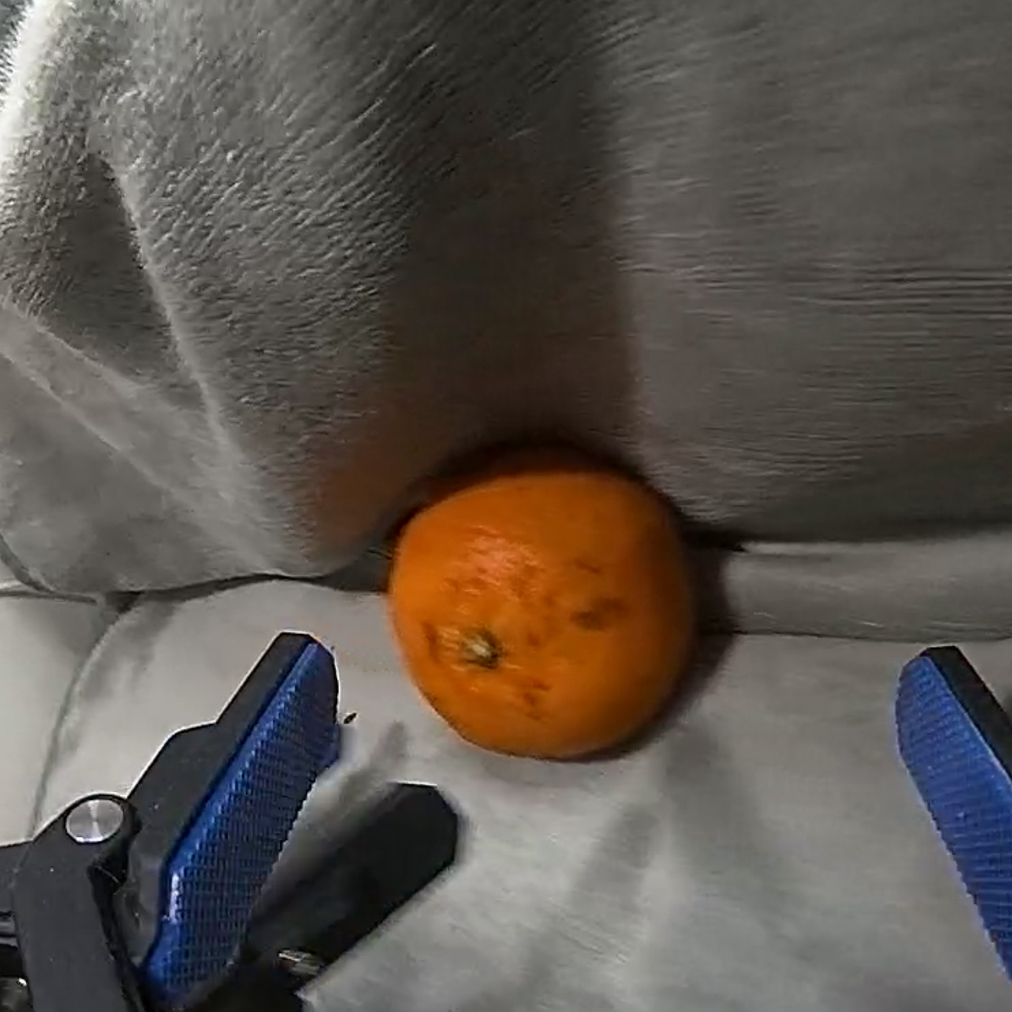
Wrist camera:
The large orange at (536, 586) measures 0.067 meters across.
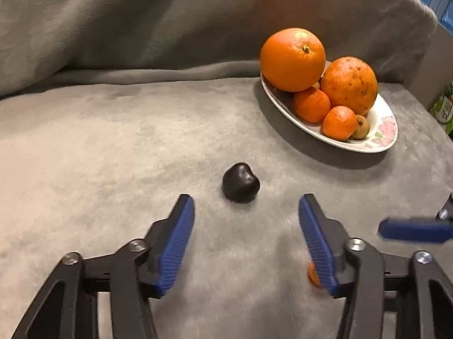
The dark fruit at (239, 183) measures 0.026 meters across.
